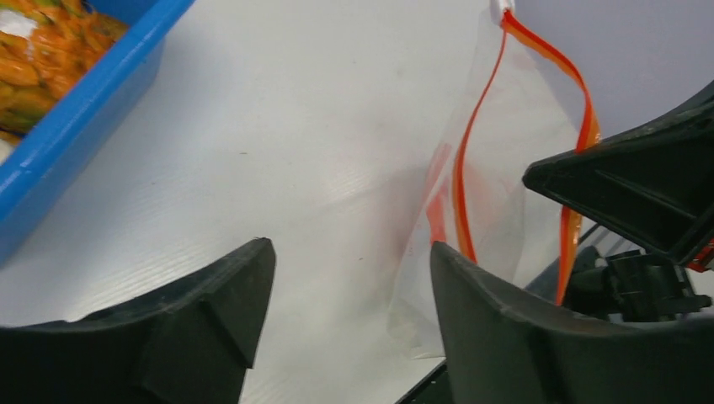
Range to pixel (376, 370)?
14.5 inches
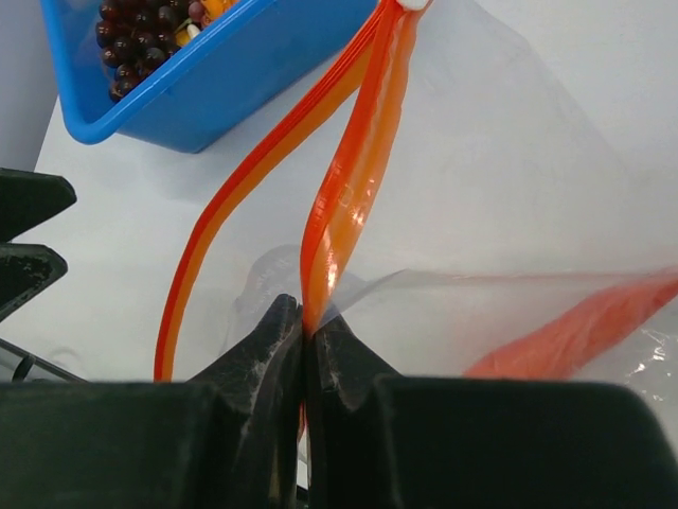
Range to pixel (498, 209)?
13.9 inches
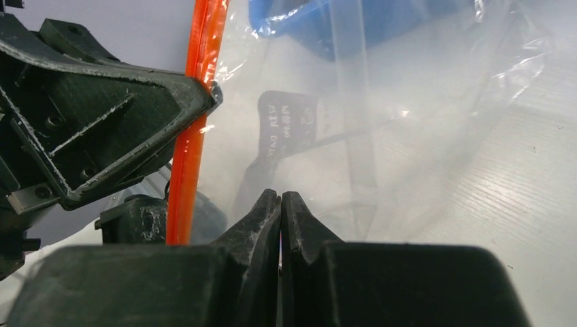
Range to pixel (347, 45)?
15.6 inches
